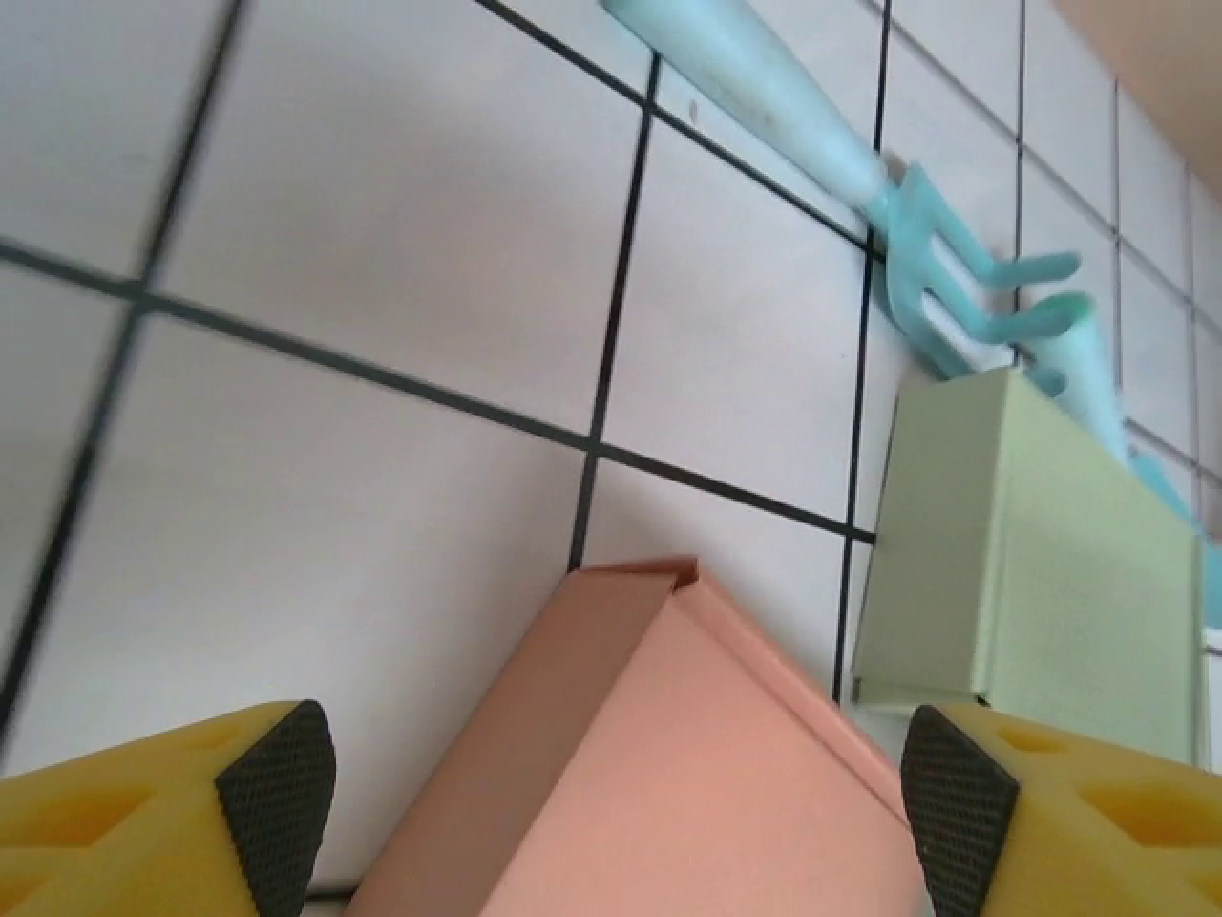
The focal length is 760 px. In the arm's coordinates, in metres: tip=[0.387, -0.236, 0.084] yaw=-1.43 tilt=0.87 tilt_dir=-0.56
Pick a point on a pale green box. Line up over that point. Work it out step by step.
Pale green box: at (1033, 587)
Spot straight below the gripper: (394, 679)
Gap right in the picture: about 0.175 m
Gap up in the picture: about 0.019 m
Picture right, in the arm's axes = (cos(yaw), sin(yaw)) = (cos(-1.43), sin(-1.43)) = (0.140, -0.990)
Picture up, in the arm's axes = (-sin(yaw), cos(yaw)) = (0.990, 0.140)
Move = gap right * picture right + gap up * picture up = 0.175 * (0.140, -0.990) + 0.019 * (0.990, 0.140) = (0.043, -0.171) m
Target = tip + move = (0.387, -0.236) + (0.043, -0.171) = (0.430, -0.407) m
Length of the move = sqrt(0.043^2 + (-0.171)^2) = 0.176 m
Lined up before the move (within 0.02 m)? 0.176 >= 0.02, so no
